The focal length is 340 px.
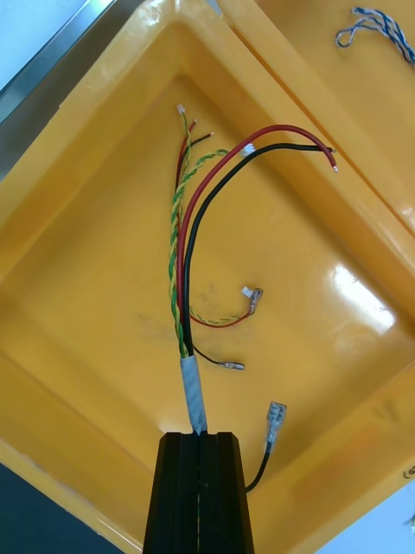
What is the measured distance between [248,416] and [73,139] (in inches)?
10.13

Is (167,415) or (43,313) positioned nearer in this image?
(43,313)

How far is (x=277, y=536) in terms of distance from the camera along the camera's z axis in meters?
0.277

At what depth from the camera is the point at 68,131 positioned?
18.7 cm

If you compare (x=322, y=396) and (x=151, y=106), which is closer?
(x=151, y=106)

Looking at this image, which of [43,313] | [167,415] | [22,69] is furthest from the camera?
[167,415]

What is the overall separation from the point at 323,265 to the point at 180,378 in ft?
0.500

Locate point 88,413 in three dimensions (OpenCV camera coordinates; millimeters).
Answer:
(-99, 122, 303)

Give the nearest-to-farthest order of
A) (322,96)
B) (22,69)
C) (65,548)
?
(322,96) → (22,69) → (65,548)

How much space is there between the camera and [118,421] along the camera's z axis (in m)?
0.304

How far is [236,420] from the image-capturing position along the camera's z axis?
0.996ft

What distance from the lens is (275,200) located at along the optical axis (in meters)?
0.260

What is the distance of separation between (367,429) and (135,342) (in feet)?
0.678

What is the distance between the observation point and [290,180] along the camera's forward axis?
0.246m

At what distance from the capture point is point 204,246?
0.877 feet

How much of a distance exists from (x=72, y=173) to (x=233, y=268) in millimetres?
136

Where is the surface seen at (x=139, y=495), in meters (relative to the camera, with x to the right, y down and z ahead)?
(-0.052, 0.188, 0.290)

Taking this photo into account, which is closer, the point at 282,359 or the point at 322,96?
the point at 322,96

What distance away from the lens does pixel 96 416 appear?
30.3cm

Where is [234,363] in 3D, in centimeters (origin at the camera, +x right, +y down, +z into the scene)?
(2.9, 7.3, 28.6)

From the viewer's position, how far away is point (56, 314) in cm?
28.1

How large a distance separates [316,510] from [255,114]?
0.964 ft

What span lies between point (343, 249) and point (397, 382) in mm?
127
